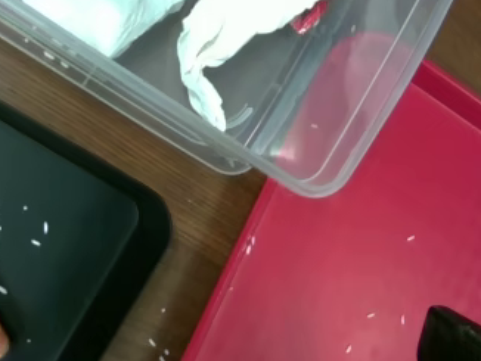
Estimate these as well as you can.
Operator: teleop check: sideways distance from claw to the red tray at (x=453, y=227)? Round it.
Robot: right: 21 centimeters
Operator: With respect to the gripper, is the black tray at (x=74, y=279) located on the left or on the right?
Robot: left
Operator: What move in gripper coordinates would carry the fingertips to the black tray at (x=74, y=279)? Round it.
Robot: left: 7 centimeters, down: 12 centimeters, forward: 16 centimeters
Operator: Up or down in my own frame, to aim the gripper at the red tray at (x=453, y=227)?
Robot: down
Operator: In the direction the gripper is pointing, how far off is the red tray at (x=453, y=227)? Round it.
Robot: about 24 centimeters
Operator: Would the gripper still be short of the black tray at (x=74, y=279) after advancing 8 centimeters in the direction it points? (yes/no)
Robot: yes
